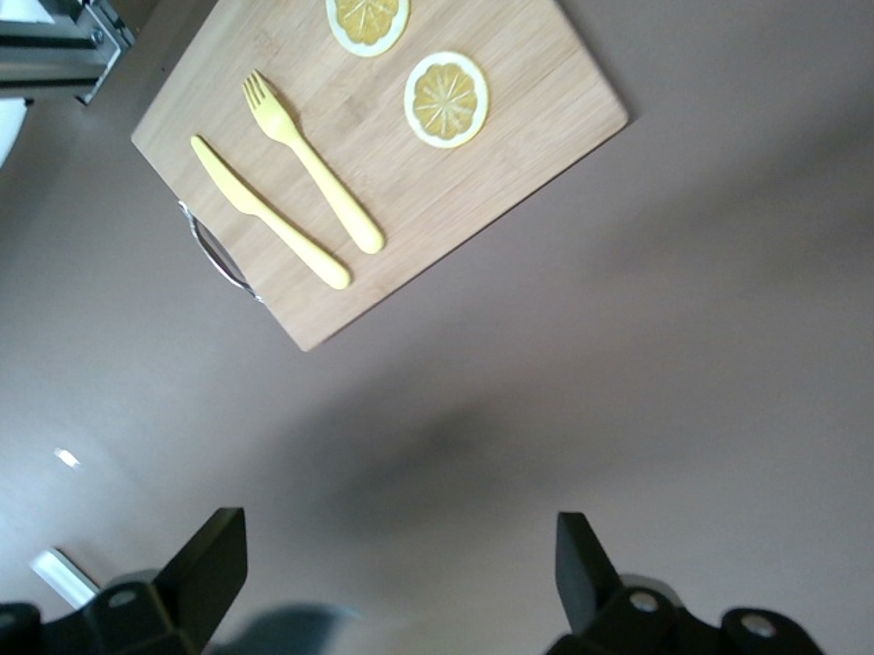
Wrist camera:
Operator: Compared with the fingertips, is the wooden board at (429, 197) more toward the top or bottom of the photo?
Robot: top
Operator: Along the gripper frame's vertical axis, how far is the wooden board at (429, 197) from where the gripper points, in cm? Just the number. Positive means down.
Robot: -13.0
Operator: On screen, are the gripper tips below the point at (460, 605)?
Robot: no
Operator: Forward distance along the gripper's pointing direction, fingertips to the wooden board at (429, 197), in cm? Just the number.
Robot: 24.1
